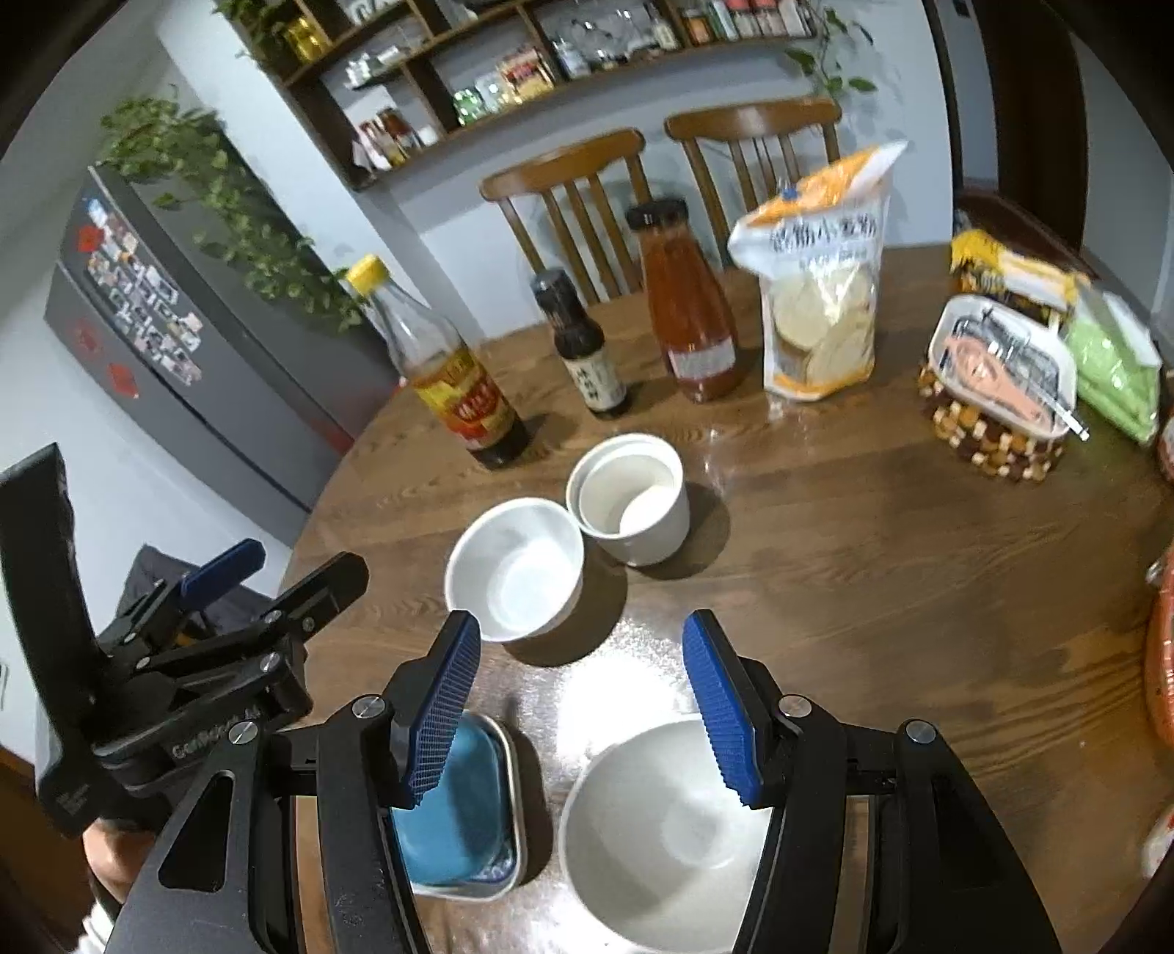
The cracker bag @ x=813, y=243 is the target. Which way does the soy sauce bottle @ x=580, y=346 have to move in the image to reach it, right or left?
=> Right
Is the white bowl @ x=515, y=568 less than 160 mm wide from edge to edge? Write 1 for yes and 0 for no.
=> 1
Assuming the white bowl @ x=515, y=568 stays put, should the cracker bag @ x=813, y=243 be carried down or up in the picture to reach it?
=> Down
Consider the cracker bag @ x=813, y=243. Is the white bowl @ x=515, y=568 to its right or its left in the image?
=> Left
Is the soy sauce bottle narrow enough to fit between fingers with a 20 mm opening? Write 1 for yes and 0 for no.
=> 0
